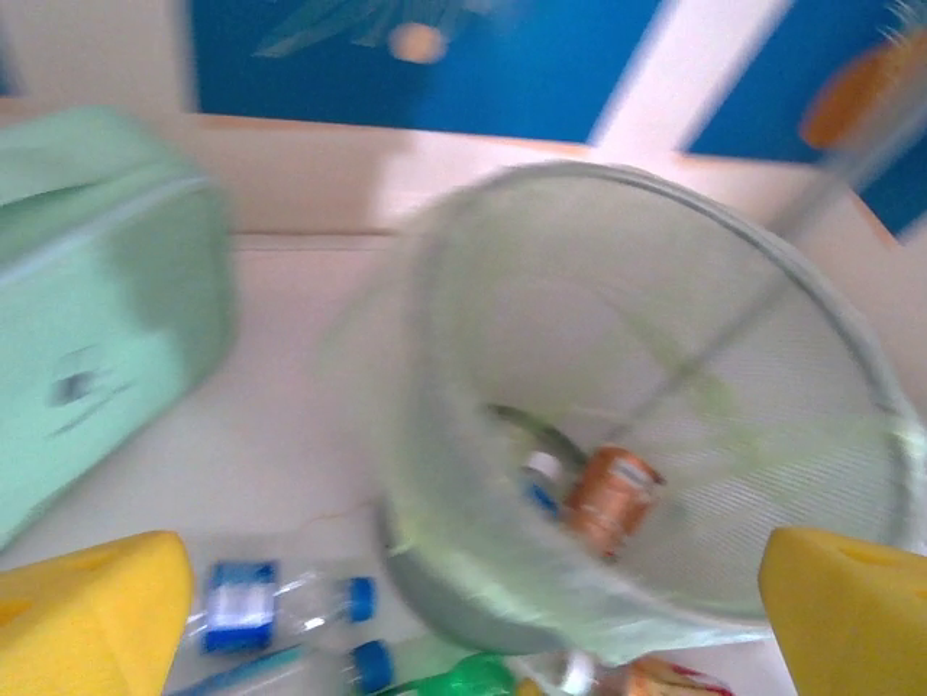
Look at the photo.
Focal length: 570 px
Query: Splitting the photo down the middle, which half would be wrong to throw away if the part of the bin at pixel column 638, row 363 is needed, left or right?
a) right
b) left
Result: a
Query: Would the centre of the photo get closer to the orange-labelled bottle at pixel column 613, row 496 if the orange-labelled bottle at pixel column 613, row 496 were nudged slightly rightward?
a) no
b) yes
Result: a
